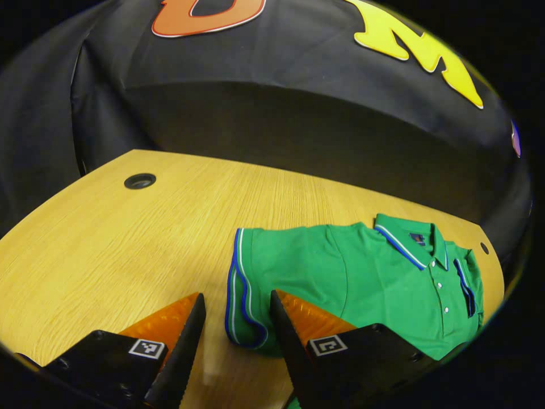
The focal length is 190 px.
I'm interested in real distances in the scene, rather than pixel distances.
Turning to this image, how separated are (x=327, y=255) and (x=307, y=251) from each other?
2.6cm

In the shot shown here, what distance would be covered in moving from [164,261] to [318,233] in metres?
0.18

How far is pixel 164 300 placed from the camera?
115 millimetres

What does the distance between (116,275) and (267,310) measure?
0.15 meters

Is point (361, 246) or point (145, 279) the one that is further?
point (361, 246)

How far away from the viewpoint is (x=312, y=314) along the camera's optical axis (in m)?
0.10

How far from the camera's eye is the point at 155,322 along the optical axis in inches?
2.73

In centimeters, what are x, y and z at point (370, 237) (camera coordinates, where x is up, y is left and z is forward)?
(-5.2, -14.3, 23.1)

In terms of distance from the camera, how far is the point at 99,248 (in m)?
0.12

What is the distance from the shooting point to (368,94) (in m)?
0.22

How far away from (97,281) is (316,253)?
0.780ft

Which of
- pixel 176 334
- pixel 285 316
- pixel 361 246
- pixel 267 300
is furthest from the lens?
pixel 361 246

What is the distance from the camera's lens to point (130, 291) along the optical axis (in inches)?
4.21

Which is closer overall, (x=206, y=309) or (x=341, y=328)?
(x=341, y=328)

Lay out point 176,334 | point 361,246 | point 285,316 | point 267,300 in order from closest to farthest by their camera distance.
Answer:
1. point 176,334
2. point 285,316
3. point 267,300
4. point 361,246

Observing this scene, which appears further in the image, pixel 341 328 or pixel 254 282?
pixel 254 282

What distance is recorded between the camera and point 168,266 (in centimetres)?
14.3

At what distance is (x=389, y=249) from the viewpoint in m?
0.22

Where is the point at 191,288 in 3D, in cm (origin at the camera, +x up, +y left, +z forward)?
(-8.5, 6.8, 13.3)

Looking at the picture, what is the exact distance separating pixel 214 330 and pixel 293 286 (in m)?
0.09

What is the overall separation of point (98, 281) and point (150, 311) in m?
0.07

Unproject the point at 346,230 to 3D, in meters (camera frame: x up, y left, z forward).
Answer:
(-0.039, -0.104, 0.237)

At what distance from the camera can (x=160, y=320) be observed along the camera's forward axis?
73mm
